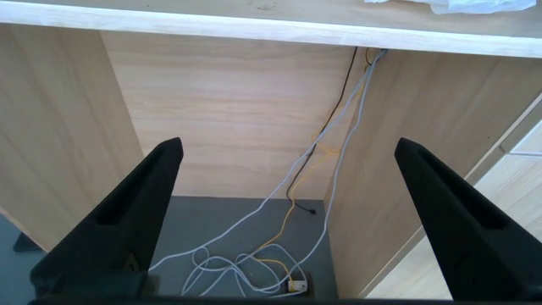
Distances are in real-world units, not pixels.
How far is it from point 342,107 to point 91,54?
28.03 inches

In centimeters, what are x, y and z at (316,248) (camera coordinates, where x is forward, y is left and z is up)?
(112.1, -18.0, -35.4)

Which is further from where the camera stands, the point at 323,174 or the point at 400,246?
the point at 323,174

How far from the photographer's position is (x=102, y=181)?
77.9 centimetres

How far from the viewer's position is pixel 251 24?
23.4 centimetres

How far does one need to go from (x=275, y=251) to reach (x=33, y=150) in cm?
83.4

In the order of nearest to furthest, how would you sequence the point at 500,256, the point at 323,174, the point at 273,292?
1. the point at 500,256
2. the point at 273,292
3. the point at 323,174

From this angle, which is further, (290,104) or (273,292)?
(273,292)

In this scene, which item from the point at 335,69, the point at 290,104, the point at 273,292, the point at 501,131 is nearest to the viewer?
the point at 501,131

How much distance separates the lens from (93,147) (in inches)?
28.65

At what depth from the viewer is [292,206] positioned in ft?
4.004

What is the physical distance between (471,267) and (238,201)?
1.174 m

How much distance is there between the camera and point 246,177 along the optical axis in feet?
3.796

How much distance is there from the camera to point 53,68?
1.885 ft

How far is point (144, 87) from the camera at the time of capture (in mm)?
832

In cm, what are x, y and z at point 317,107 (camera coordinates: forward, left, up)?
(89.9, -14.8, 17.3)

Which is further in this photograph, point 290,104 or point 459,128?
point 290,104

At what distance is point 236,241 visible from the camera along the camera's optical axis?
1123 millimetres

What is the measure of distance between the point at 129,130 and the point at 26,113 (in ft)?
1.255

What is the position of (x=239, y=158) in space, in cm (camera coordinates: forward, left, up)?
(107.4, 12.4, 0.7)

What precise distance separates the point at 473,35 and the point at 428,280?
2.186 ft

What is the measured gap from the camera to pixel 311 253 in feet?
3.629

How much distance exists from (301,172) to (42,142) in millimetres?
820
